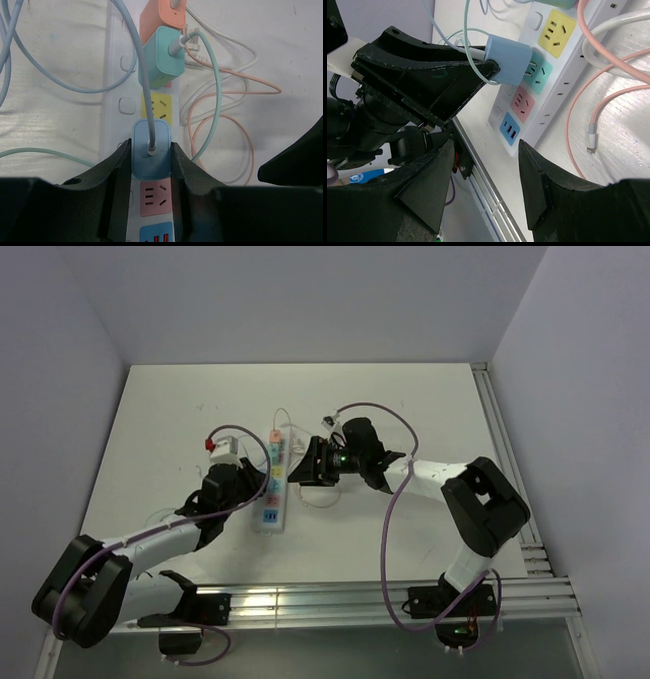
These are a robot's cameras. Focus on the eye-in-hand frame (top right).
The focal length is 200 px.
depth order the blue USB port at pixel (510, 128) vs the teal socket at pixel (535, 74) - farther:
the blue USB port
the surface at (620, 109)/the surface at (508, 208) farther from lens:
the surface at (508, 208)
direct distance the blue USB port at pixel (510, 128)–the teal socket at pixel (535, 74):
0.080 metres
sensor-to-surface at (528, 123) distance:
0.227 metres
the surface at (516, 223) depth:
0.325 metres
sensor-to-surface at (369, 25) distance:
0.520 metres
